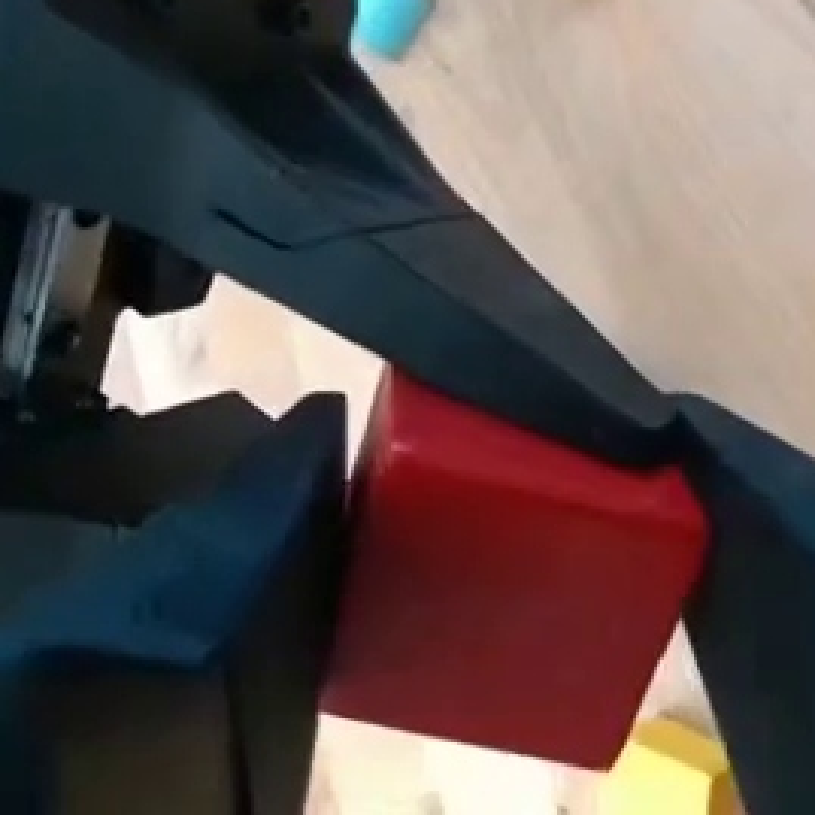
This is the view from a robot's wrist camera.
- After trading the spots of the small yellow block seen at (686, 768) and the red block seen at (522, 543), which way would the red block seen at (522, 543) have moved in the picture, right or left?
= right
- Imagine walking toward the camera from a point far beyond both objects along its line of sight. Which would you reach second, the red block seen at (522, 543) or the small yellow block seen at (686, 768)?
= the red block
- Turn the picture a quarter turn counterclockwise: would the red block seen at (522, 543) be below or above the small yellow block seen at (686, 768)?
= below
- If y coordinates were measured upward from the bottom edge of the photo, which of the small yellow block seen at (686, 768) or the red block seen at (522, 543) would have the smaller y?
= the small yellow block
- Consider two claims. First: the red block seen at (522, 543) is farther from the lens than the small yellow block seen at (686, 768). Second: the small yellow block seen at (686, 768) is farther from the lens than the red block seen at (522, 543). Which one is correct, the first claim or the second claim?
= the second claim
